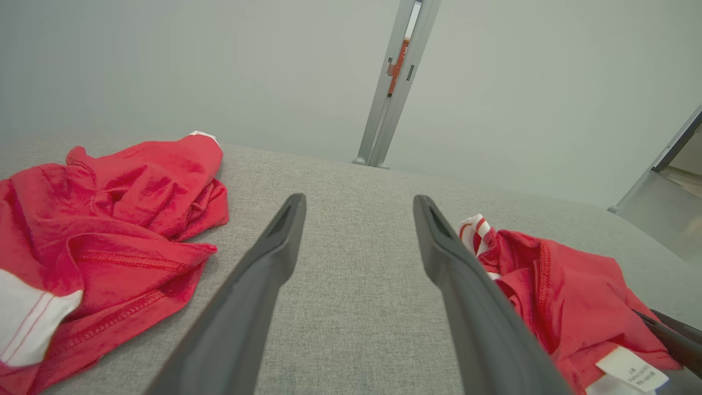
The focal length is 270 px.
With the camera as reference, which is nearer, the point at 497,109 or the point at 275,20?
the point at 275,20

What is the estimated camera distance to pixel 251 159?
36.1 cm

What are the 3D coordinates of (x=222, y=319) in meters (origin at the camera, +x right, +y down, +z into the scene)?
(-0.029, 0.029, 0.058)

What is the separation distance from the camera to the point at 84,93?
0.58 m

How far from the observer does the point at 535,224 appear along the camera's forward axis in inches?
15.20

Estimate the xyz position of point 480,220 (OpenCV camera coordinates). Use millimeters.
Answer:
(120, 31, 249)

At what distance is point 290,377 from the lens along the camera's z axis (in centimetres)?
15.6

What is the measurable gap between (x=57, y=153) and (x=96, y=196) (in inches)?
7.04

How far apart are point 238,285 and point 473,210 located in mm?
369

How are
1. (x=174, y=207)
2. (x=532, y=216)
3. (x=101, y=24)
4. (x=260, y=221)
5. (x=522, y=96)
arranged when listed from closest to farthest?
1. (x=174, y=207)
2. (x=260, y=221)
3. (x=532, y=216)
4. (x=101, y=24)
5. (x=522, y=96)

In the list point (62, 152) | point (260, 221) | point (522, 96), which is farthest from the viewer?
point (522, 96)

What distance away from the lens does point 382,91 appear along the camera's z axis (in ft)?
2.17

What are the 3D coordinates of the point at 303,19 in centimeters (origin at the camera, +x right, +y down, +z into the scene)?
(-10.3, -35.4, 55.9)

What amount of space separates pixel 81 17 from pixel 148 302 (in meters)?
0.69

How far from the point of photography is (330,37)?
583 millimetres

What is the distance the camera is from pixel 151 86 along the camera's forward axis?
592 mm

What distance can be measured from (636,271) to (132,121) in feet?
3.29

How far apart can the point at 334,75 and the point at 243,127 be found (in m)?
0.26

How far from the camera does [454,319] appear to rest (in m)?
0.07

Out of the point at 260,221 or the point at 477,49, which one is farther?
the point at 477,49

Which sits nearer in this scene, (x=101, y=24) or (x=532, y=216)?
(x=532, y=216)

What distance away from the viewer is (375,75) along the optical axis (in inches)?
25.11

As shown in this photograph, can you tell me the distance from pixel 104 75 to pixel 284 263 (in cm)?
76.7
